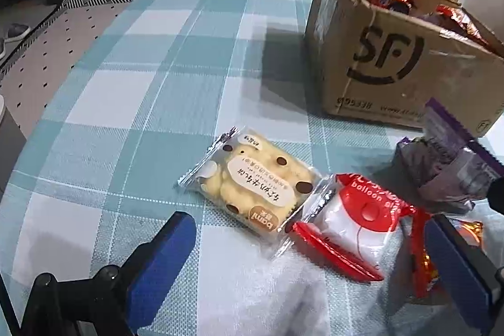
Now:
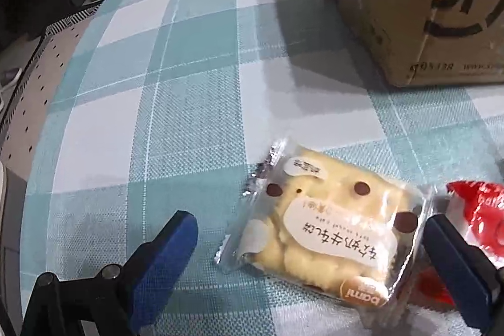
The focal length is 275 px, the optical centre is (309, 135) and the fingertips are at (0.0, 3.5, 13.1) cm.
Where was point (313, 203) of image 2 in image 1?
[248, 160]
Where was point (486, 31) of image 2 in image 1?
[398, 83]
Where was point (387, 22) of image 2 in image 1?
[329, 67]
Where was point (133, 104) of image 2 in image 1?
[145, 82]
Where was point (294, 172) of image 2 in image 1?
[243, 142]
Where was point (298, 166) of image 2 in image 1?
[246, 139]
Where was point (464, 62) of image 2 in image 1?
[381, 105]
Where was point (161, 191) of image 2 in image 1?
[152, 139]
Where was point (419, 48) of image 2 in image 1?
[344, 87]
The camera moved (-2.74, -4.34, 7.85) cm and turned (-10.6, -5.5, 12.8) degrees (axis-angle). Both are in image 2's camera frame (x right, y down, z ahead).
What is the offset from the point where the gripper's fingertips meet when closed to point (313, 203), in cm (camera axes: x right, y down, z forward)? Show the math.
Same point in image 1: (248, 160)
Lens distortion: small
Without the rotation = (248, 160) rotated by (10.6, 5.5, -12.8) degrees = (276, 119)
Shift in y = 119 - 203 = -84 px
Pixels from centre = 119 - 135 = -16 px
Depth = (focal length × move down - pixels from centre × move ahead) / shift = (275 × (-4.34) - (-16) × 7.85) / (-84) = (-1193.5 - (-125.6)) / (-84) = -1067.9 / (-84) = 12.7 cm
Right of the camera = (x - centre x) × depth / focal length = (313 - 309) × 12.7 / 275 = 0.2 cm
Down from the camera = (y - centre y) × depth / focal length = (203 - 135) × 12.7 / 275 = 3.1 cm
Offset = (right, down, depth) - fingertips = (0.2, 3.1, 12.7) - (0.0, 3.5, 13.1) = (0.2, -0.4, -0.4) cm
Between the fingers? yes
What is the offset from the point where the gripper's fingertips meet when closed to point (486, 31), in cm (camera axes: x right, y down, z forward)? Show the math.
Same point in image 1: (398, 83)
Lens distortion: too large to triangulate
Depth by eye ≈ 14.2 cm
Right of the camera ≈ 11.5 cm
Down from the camera ≈ -6.7 cm
Offset = (right, down, depth) - fingertips = (11.5, -6.7, 14.2) - (0.0, 3.5, 13.1) = (11.5, -10.2, 1.1) cm
Between the fingers? no
